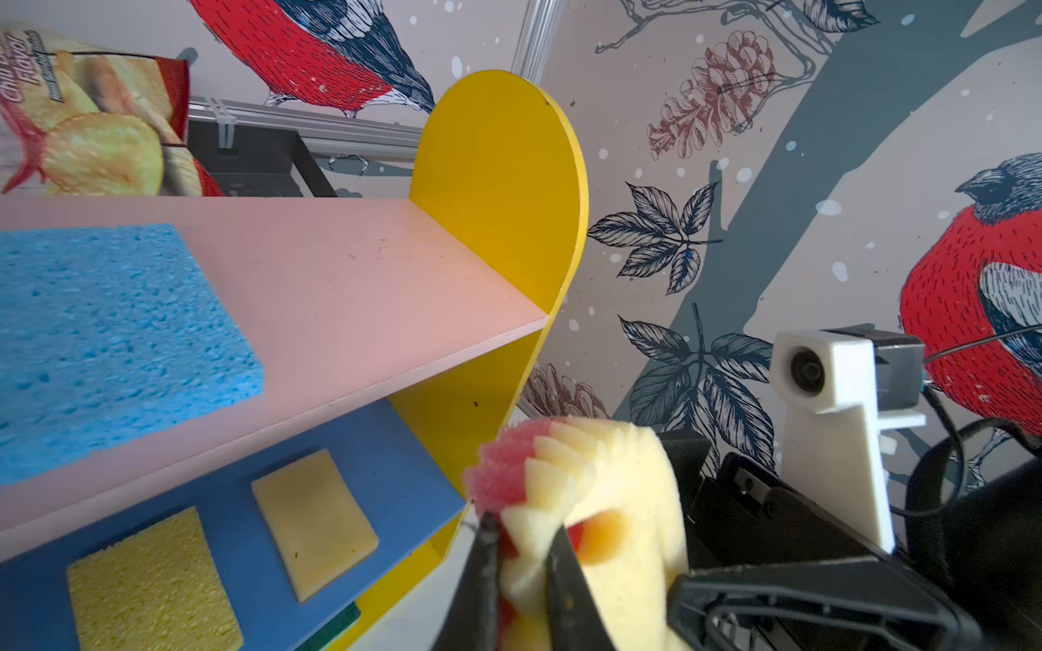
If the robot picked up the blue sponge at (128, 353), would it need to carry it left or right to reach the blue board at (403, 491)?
right
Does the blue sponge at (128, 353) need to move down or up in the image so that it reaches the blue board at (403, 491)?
down
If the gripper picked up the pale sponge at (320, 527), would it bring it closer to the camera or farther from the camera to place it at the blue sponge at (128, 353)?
closer
